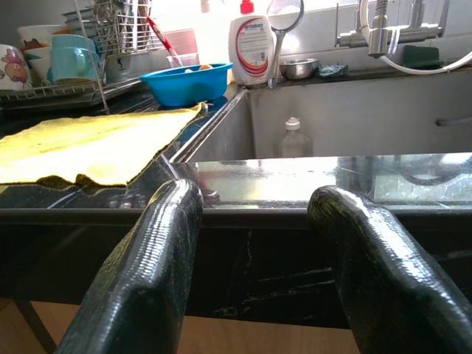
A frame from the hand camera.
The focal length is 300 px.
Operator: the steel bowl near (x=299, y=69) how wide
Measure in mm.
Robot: 39
